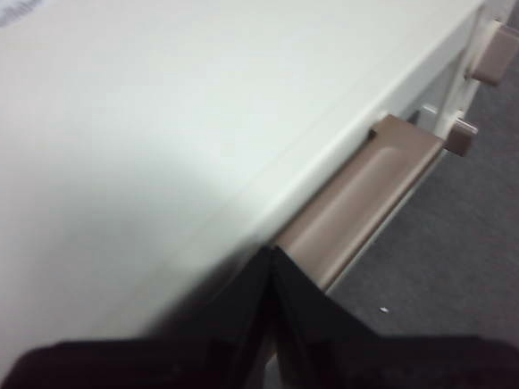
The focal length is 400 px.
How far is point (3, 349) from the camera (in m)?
0.121
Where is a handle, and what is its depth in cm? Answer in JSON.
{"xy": [331, 227], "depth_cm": 14.7}
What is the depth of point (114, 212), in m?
0.144
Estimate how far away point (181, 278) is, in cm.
12.8
